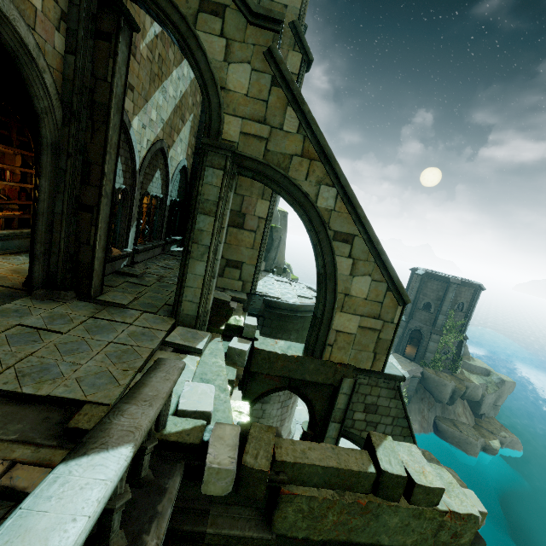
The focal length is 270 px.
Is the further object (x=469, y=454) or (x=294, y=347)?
(x=469, y=454)

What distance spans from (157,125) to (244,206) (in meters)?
5.27

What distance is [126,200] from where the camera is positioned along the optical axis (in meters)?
10.3

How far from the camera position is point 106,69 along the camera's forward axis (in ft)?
20.6

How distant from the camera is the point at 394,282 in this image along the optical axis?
745cm

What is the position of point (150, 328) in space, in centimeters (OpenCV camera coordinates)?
(-294, 134, 655)

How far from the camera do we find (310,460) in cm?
377

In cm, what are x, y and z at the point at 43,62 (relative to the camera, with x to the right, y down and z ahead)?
(-459, -420, 545)

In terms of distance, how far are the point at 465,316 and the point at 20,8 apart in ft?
118

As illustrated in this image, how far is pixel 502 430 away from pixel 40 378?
39.6 metres

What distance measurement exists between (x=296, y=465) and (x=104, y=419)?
8.81ft

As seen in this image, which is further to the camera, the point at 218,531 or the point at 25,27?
the point at 25,27

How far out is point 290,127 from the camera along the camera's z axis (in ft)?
21.6

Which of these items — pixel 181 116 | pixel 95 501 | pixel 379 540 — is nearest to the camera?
pixel 95 501

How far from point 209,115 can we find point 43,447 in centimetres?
673

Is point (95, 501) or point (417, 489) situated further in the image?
point (417, 489)

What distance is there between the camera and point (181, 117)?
14.4 m

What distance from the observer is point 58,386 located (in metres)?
4.10

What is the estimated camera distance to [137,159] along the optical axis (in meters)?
10.3

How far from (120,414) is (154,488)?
138 cm

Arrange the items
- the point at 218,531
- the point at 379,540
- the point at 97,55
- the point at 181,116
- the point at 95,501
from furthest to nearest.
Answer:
the point at 181,116, the point at 97,55, the point at 379,540, the point at 218,531, the point at 95,501

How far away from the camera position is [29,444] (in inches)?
128

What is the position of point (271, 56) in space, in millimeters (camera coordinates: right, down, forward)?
(-29, -4917, 6207)
